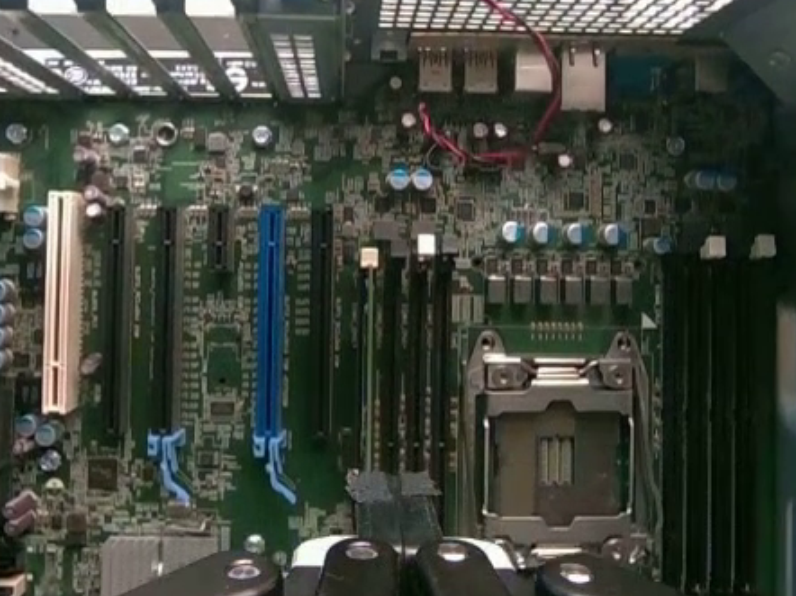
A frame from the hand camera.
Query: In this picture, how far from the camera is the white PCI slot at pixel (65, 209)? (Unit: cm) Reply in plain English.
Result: The white PCI slot at pixel (65, 209) appears at a camera distance of 27.6 centimetres.
